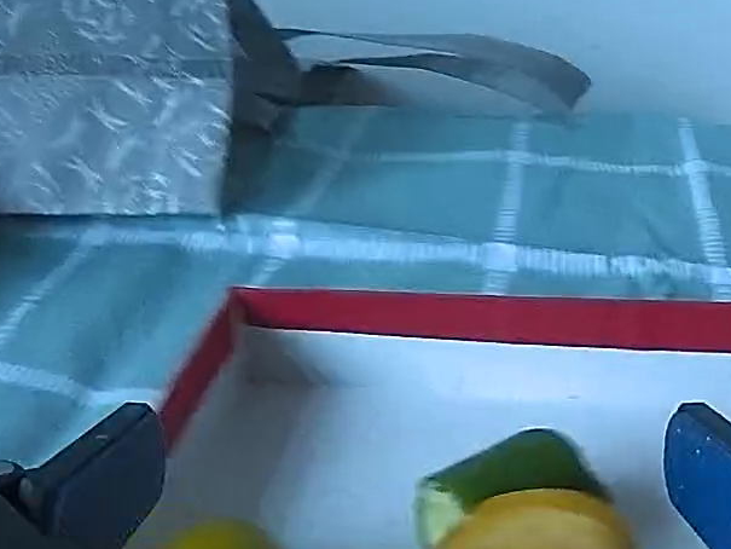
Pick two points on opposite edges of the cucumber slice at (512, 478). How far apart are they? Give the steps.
Real span ≈ 4.1 cm
Endpoints: (415, 507), (581, 459)
Span in pixels = √((581 - 415)² + (507 - 459)²) = 173 px
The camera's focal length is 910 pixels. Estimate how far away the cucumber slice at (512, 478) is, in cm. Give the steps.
Depth = focal length · real span / span in pixels = 910 · 4.1 / 173 = 21.6 cm
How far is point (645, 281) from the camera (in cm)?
34.3
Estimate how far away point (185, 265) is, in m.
0.359
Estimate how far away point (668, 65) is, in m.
0.644
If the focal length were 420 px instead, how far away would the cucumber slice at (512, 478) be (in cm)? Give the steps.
Depth = focal length · real span / span in pixels = 420 · 4.1 / 173 = 10.0 cm
